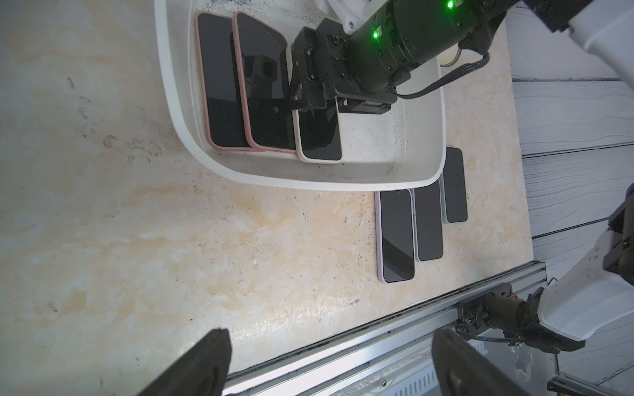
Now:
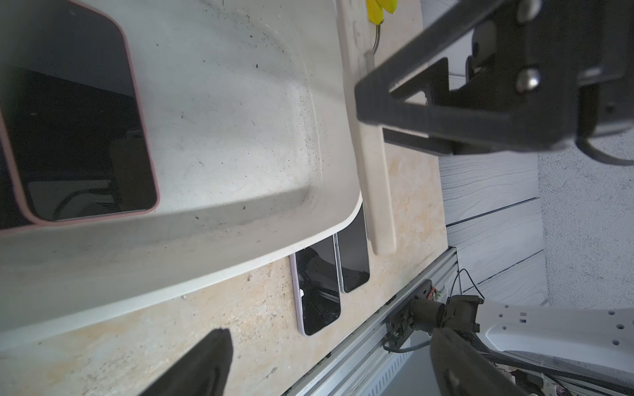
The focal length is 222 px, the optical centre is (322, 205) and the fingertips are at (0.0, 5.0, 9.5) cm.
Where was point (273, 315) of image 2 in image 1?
[360, 256]
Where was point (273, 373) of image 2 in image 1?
[356, 303]
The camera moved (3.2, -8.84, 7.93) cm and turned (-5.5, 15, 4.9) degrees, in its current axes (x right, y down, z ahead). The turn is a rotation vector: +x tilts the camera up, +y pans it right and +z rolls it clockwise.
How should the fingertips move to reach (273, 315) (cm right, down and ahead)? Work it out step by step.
Same point in image 1: (360, 256)
Lens distortion: small
Corrected for the turn = (360, 256) rotated by (5.5, -15, -4.9) degrees = (305, 233)
Disparity in y = 233 − 315 = -82 px
Pixels from centre = 233 − 205 = 28 px
Depth = (focal length × move down − pixels from centre × move ahead) / disparity = (222 × (-8.84) − 28 × 7.93) / (-82) = (-1962.48 − 222.04) / (-82) = -2184.52 / (-82) = 26.6 cm
Right of the camera ≈ -5.9 cm
Down from the camera ≈ 12.3 cm
From the fingertips = (right, down, depth) − fingertips = (-5.9, 12.3, 26.6) − (0.0, 5.0, 9.5) = (-5.9, 7.3, 17.1) cm
Between the fingers? no
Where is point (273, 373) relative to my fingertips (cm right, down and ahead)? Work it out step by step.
Same point in image 1: (356, 303)
Lens distortion: small
Corrected for the turn = (356, 303) rotated by (5.5, -15, -4.9) degrees = (304, 277)
Disparity in y = 277 − 373 = -96 px
Pixels from centre = 277 − 205 = 72 px
Depth = (focal length × move down − pixels from centre × move ahead) / disparity = (222 × (-8.84) − 72 × 7.93) / (-96) = (-1962.48 − 570.96) / (-96) = -2533.44 / (-96) = 26.4 cm
Right of the camera ≈ -5.9 cm
Down from the camera ≈ 18.7 cm
From the fingertips = (right, down, depth) − fingertips = (-5.9, 18.7, 26.4) − (0.0, 5.0, 9.5) = (-5.9, 13.7, 16.9) cm
Between the fingers? no
